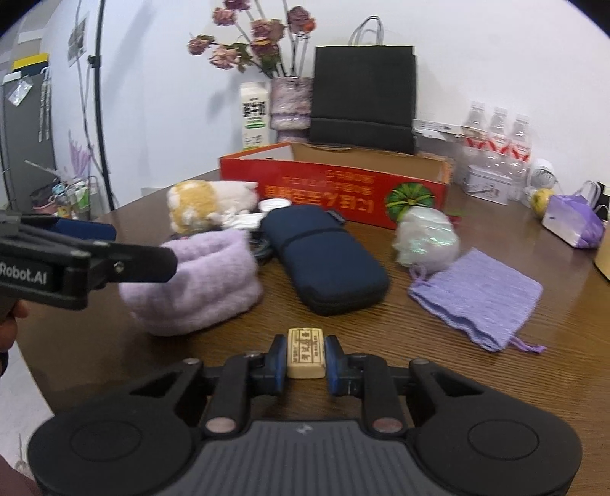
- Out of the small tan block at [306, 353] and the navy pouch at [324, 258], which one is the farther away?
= navy pouch
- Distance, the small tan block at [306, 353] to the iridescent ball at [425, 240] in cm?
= 15.7
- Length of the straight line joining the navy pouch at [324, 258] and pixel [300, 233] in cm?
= 3.7
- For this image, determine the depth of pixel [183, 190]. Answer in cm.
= 30.4
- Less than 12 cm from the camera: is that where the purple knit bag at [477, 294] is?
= no
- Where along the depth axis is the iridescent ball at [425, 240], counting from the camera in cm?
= 22.2
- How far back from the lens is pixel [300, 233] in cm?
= 23.7
